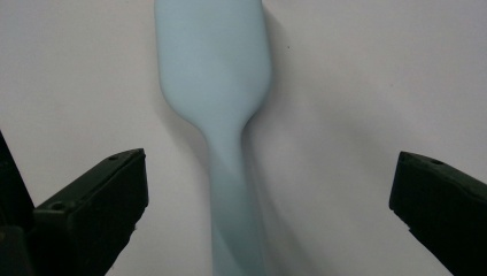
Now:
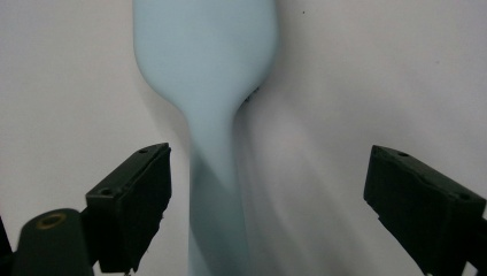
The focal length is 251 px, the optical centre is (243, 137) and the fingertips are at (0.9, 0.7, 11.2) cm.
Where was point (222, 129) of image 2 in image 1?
[233, 141]
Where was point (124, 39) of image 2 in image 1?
[142, 72]
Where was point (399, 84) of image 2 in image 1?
[365, 102]
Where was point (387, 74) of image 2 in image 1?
[356, 94]
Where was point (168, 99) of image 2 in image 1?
[189, 121]
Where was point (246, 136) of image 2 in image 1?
[249, 147]
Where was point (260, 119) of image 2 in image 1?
[258, 133]
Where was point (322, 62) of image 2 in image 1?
[305, 87]
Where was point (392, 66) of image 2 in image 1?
[358, 88]
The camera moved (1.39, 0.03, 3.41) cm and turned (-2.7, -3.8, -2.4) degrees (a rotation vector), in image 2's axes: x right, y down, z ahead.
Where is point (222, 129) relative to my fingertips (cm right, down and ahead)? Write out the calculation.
Match in image 1: (233, 141)
Lens distortion: small
Corrected for the turn = (233, 141) rotated by (2.7, 3.8, 2.4) degrees = (250, 129)
Parallax in x = 250 - 222 = 28 px
Pixels from centre = 250 - 243 = 7 px
Depth = (focal length · move right - pixels from centre · move ahead) / parallax = (251 · 1.39 - 7 · 3.41) / 28 = (348.89 - 23.87) / 28 = 325.02 / 28 = 11.6 cm
Right of the camera = (x - centre x) · depth / focal length = (222 - 243) · 11.6 / 251 = -1.0 cm
Down from the camera = (y - centre y) · depth / focal length = (129 - 137) · 11.6 / 251 = -0.4 cm
Offset = (right, down, depth) - fingertips = (-1.0, -0.4, 11.6) - (0.9, 0.7, 11.2) = (-1.9, -1.1, 0.4) cm
Is that point where the fingertips would close? maybe
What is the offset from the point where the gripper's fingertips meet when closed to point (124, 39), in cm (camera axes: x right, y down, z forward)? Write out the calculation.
Match in image 1: (142, 72)
Lens distortion: small
Corrected for the turn = (142, 72) rotated by (2.7, 3.8, 2.4) degrees = (163, 57)
Parallax in x = 163 - 124 = 39 px
Pixels from centre = 163 - 243 = -80 px
Depth = (focal length · move right - pixels from centre · move ahead) / parallax = (251 · 1.39 - (-80) · 3.41) / 39 = (348.89 - (-272.8)) / 39 = 621.69 / 39 = 15.9 cm
Right of the camera = (x - centre x) · depth / focal length = (124 - 243) · 15.9 / 251 = -7.5 cm
Down from the camera = (y - centre y) · depth / focal length = (39 - 137) · 15.9 / 251 = -6.2 cm
Offset = (right, down, depth) - fingertips = (-7.5, -6.2, 15.9) - (0.9, 0.7, 11.2) = (-8.4, -6.9, 4.7) cm
Is that point where the fingertips would close? no
